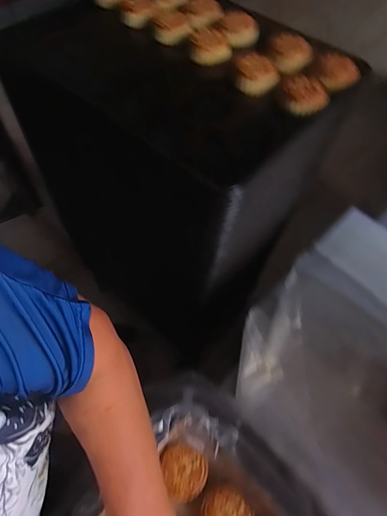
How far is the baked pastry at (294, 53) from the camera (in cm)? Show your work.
Opposite edges: (271, 53), (313, 53)
True span ≈ 7.3 cm
Span in pixels = 313 − 271 = 42 px
Focal length ≈ 310 px
Depth = focal length × true span / span in pixels = 310 × 7.3 / 42 = 53.9 cm
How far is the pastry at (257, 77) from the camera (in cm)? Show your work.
Opposite edges: (254, 52), (254, 96)
True span ≈ 7.4 cm
Span in pixels = 96 − 52 = 44 px
Depth = focal length × true span / span in pixels = 310 × 7.4 / 44 = 52.1 cm
